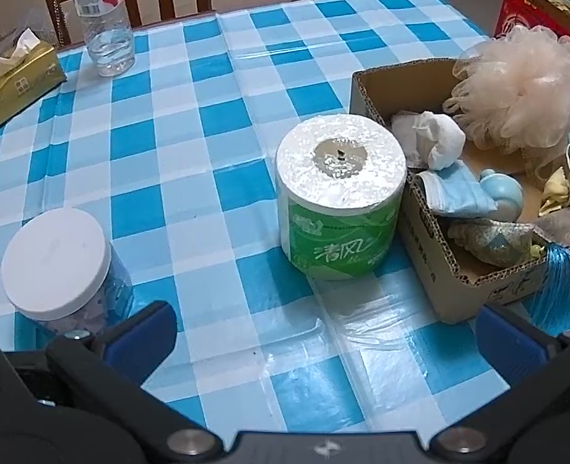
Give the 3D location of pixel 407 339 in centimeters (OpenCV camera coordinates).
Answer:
(9.7, 8.8, 35.6)

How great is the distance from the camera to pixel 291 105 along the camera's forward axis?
539 mm

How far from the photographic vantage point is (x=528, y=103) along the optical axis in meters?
0.39

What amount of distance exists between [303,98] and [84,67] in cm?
35.0

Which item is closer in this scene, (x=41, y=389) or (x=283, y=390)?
(x=41, y=389)

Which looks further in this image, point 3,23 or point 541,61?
point 3,23

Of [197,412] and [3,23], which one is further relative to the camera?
[3,23]

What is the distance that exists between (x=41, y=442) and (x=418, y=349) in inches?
13.04

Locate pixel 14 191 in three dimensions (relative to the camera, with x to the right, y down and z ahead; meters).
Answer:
(-0.321, -0.042, 0.477)

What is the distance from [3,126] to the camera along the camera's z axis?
0.55m

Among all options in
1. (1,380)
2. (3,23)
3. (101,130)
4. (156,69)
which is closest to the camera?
(1,380)

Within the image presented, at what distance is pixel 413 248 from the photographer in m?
0.38

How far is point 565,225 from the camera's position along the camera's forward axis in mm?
367

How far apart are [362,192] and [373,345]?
12.4cm

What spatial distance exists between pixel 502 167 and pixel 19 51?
2.129ft

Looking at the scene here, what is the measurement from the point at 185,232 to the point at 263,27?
0.39m

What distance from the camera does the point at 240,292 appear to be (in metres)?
0.39

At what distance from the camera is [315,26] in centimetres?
65.5

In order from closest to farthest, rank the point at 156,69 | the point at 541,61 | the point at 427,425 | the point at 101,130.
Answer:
the point at 427,425, the point at 541,61, the point at 101,130, the point at 156,69

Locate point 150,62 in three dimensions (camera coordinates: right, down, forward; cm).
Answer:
(-19.8, -24.0, 61.7)

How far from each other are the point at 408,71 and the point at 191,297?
31.2 centimetres

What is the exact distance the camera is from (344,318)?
1.218 ft

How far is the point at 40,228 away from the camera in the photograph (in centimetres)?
35.1
